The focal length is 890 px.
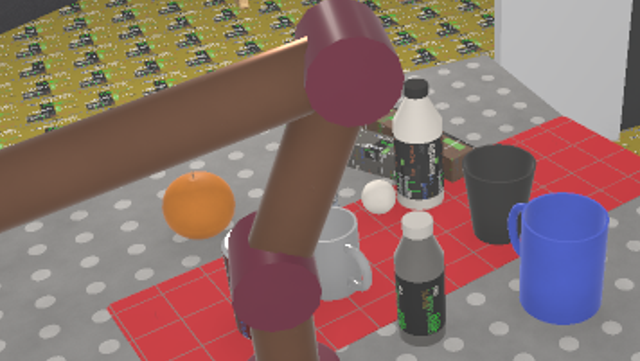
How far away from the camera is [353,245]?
0.963 meters

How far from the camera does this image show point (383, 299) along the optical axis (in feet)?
3.207

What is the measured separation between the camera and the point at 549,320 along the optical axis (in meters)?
0.912

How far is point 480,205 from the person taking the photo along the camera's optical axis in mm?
1008

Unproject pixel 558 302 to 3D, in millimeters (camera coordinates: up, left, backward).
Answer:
(-127, -245, -895)

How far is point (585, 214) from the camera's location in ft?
3.031

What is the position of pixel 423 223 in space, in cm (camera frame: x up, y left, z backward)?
(-4.2, -9.9, -84.7)

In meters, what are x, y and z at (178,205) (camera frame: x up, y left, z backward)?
(-0.029, 0.160, -1.065)

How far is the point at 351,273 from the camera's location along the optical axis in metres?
0.977

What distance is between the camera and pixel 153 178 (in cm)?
124.0

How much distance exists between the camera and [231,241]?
797 millimetres

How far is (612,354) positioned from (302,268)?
0.346 metres

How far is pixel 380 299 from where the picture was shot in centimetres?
97.8
